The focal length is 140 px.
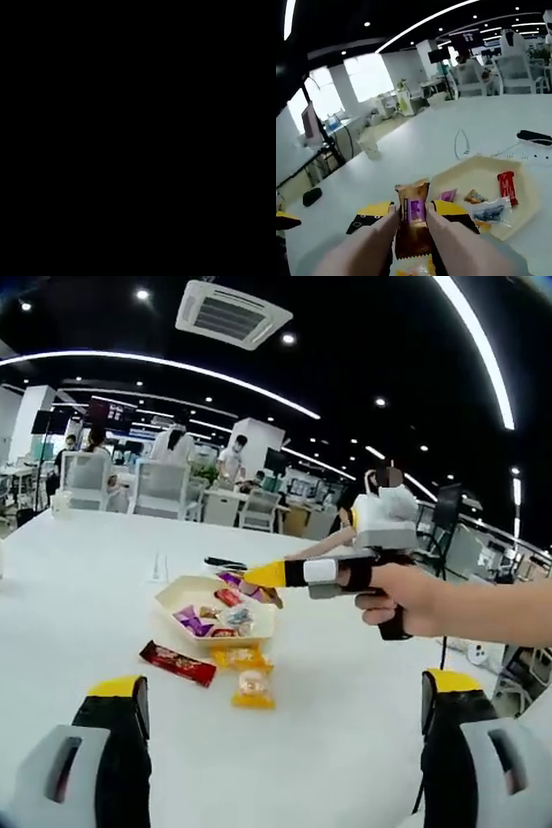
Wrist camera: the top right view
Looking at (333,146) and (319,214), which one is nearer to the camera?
(319,214)

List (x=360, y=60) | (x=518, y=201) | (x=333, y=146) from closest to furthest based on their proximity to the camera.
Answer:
(x=518, y=201) → (x=333, y=146) → (x=360, y=60)

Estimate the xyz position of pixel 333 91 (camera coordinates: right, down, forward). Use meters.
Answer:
(-2.649, -1.508, 3.983)

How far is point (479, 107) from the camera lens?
675 millimetres

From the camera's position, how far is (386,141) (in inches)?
26.89

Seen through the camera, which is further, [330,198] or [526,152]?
[330,198]

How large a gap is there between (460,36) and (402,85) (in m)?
2.120

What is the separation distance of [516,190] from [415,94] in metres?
3.688

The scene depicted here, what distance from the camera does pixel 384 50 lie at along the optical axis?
16.700ft

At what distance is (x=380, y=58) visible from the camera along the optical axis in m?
5.042

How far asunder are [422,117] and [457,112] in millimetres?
216

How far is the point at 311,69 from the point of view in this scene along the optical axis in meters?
3.317

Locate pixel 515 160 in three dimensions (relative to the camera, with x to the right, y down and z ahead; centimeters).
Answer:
(20.8, 4.7, 23.7)

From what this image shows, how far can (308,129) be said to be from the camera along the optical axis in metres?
0.706

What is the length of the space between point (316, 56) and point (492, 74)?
422.5 centimetres

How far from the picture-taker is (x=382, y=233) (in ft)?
0.226

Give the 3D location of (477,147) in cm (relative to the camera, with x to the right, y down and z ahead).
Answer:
(18.3, 2.9, 38.6)

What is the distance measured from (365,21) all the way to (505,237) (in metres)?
4.304

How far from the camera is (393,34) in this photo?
3872mm

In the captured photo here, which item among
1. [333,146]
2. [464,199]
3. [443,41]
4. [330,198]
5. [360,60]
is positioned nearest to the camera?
[464,199]

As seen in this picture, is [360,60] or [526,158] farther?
[360,60]

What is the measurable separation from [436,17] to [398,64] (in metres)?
2.668

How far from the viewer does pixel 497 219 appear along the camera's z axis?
166 millimetres
